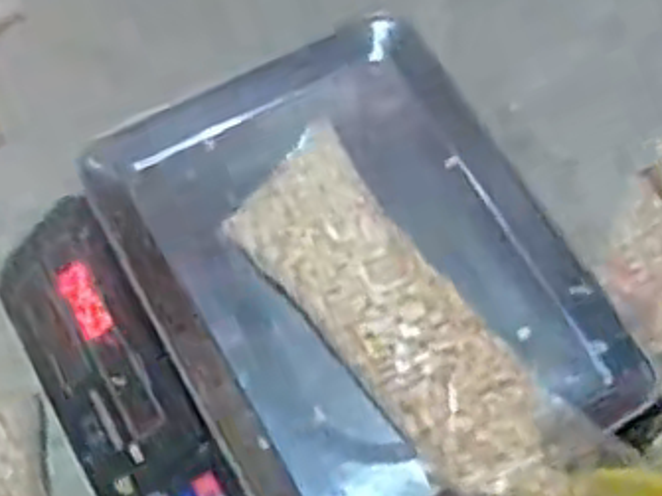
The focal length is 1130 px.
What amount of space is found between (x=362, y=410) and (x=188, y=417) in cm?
10.6

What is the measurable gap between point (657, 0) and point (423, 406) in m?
0.48

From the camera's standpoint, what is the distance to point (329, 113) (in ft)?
2.44

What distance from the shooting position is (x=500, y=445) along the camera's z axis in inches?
24.27

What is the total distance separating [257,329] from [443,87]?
0.20 metres

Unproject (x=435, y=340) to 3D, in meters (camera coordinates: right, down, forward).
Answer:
(0.059, 0.052, 0.626)

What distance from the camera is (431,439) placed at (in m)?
0.61

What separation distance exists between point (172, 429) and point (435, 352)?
0.17 m

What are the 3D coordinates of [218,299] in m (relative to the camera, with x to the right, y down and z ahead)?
(-0.065, 0.031, 0.693)

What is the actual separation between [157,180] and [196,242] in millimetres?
47

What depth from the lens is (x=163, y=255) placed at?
701mm

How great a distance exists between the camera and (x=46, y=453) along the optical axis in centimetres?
75.6

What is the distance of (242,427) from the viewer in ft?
2.16

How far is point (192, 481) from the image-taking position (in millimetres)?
684

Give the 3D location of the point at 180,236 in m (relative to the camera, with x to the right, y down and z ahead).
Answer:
(-0.089, -0.007, 0.707)

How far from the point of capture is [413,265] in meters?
0.65

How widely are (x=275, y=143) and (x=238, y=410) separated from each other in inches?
7.02

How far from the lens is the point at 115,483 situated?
2.349 ft
